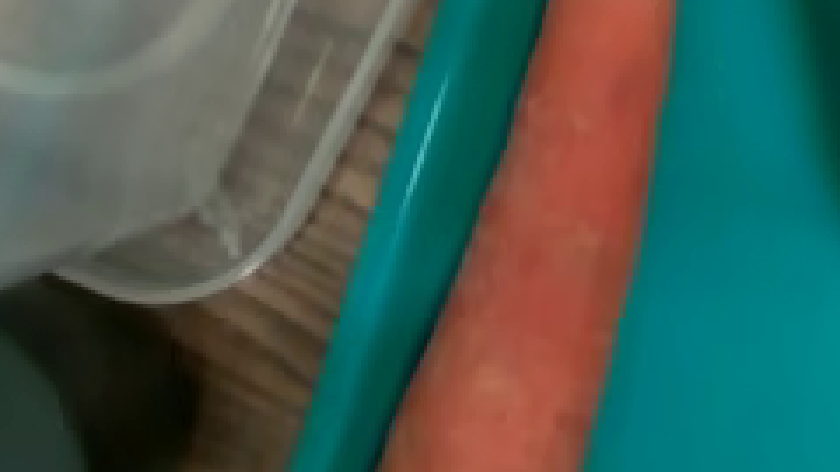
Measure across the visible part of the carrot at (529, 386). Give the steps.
Real size ~ 2.1 cm
Endpoints: (426, 354), (596, 407)
Apparent size = sqrt((596 - 426)**2 + (407 - 354)**2) = 178 px
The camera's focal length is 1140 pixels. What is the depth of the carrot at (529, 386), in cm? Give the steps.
Depth = focal length * real size / apparent size = 1140 * 2.1 / 178 = 13.4 cm
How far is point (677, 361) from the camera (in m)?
0.151
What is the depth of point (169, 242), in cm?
15.7
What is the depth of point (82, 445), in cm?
12.5
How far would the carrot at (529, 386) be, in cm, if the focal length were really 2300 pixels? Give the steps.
Depth = focal length * real size / apparent size = 2300 * 2.1 / 178 = 27.1 cm
